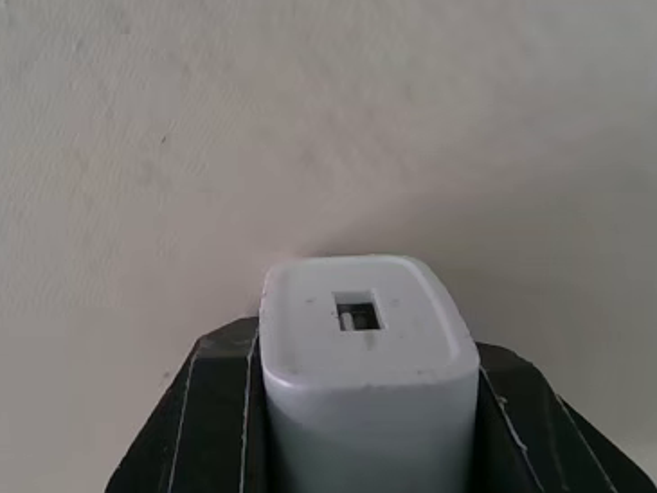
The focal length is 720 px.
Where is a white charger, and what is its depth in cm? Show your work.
Pixel: (364, 337)
Opposite edges: (276, 473), (467, 470)
Apparent span = sqrt((467 - 276)^2 + (473 - 470)^2) = 191 px
Actual span: about 2.0 cm
Depth = focal length * actual span / apparent span = 720 * 2.0 / 191 = 7.5 cm
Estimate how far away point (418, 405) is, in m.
0.070
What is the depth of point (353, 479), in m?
0.071
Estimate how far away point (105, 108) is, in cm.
9.5
